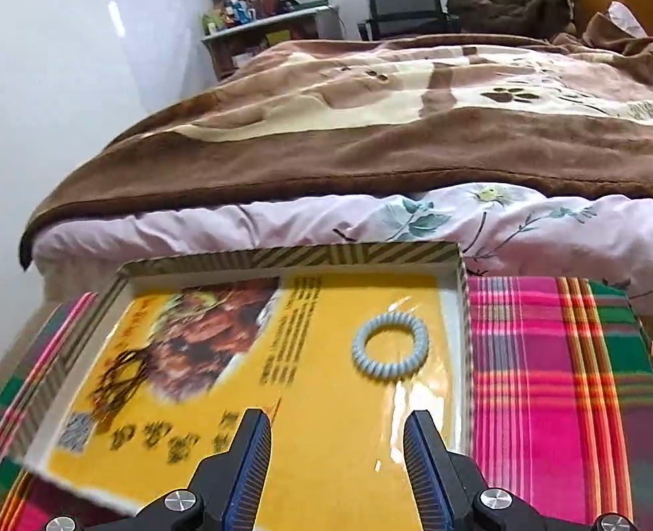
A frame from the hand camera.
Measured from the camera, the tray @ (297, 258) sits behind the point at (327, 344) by 5.7 cm.
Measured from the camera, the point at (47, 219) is 68.9 cm away.
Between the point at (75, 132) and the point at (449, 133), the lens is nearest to the point at (449, 133).
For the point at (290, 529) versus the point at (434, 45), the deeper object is the point at (434, 45).
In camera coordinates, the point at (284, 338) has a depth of 30.4 cm.
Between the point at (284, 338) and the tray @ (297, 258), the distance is 7.4 cm.
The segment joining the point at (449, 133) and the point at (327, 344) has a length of 53.8 cm.
